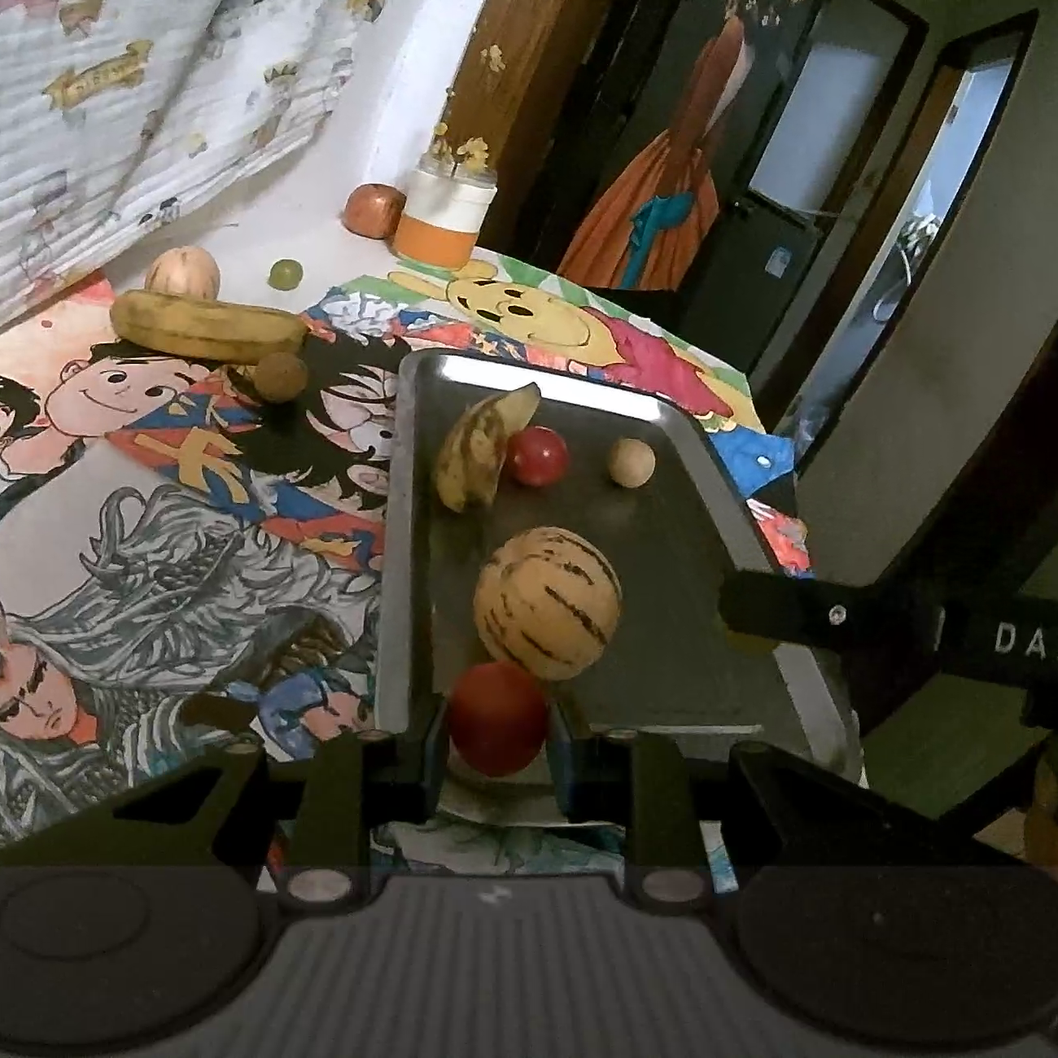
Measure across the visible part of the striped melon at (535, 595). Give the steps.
Real size: about 4.9 cm
Edge pixels: (481, 569), (613, 633)
Size in the image = sqrt((613 - 481)^2 + (633 - 569)^2) = 147 px
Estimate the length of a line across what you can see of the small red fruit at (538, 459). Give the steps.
Real size: about 3.1 cm
Edge pixels: (538, 426), (538, 487)
Size in the image = 487 - 426 = 61 px
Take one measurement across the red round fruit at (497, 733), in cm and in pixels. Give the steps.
Real size: about 3.0 cm
Edge pixels: (497, 661), (497, 777)
Size in the image = 777 - 661 = 116 px
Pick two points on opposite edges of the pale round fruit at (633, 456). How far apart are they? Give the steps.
Real size: about 2.8 cm
Edge pixels: (623, 487), (639, 440)
Size in the image = sqrt((639 - 623)^2 + (487 - 440)^2) = 50 px
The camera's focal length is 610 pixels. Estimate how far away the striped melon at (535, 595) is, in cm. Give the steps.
Distance from the camera = focal length * real size / size in the image = 610 * 4.9 / 147 = 20.3 cm
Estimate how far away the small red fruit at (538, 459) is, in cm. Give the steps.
Distance from the camera = focal length * real size / size in the image = 610 * 3.1 / 61 = 31.0 cm
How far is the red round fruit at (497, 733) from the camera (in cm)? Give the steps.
Distance from the camera = focal length * real size / size in the image = 610 * 3.0 / 116 = 15.8 cm
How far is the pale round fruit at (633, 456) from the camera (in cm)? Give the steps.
Distance from the camera = focal length * real size / size in the image = 610 * 2.8 / 50 = 34.2 cm
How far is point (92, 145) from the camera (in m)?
0.207
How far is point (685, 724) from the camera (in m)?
0.225
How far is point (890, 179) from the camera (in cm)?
155.2
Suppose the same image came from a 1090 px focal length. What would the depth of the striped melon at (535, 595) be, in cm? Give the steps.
Distance from the camera = focal length * real size / size in the image = 1090 * 4.9 / 147 = 36.3 cm
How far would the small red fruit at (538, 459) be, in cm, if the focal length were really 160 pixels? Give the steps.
Distance from the camera = focal length * real size / size in the image = 160 * 3.1 / 61 = 8.1 cm
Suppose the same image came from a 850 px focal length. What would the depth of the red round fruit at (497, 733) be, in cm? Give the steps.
Distance from the camera = focal length * real size / size in the image = 850 * 3.0 / 116 = 22.0 cm
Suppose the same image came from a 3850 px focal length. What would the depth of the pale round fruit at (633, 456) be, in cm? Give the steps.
Distance from the camera = focal length * real size / size in the image = 3850 * 2.8 / 50 = 215.6 cm
